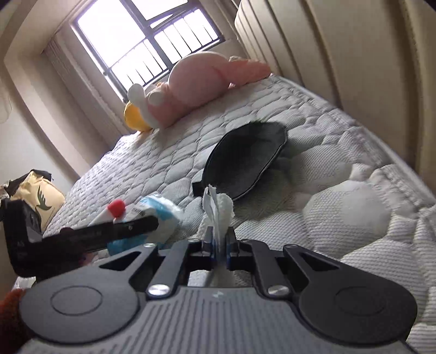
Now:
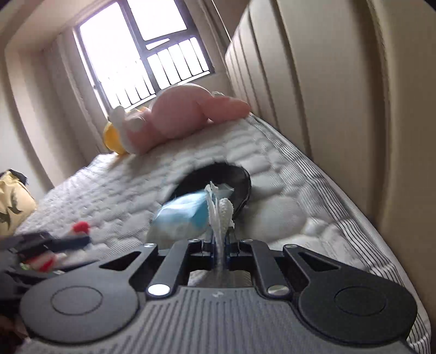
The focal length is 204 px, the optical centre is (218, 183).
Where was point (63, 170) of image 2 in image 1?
[87, 159]
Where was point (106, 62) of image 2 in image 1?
[112, 47]
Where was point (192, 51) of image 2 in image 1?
[198, 22]
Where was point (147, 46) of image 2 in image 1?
[151, 25]
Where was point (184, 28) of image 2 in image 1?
[186, 1]
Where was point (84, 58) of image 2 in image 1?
[88, 48]
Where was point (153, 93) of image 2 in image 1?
[165, 69]
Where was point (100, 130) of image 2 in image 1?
[118, 113]
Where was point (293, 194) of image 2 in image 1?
[333, 142]
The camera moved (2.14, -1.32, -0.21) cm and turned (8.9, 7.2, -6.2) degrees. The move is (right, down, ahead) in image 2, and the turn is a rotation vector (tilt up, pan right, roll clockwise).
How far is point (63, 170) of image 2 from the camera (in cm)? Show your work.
Match in image 1: (87, 159)
Lens distortion: too large to triangulate
Estimated depth ≈ 176.0 cm
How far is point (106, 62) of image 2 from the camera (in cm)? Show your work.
Match in image 1: (112, 47)
Lens distortion: too large to triangulate
Estimated depth ≈ 180.0 cm
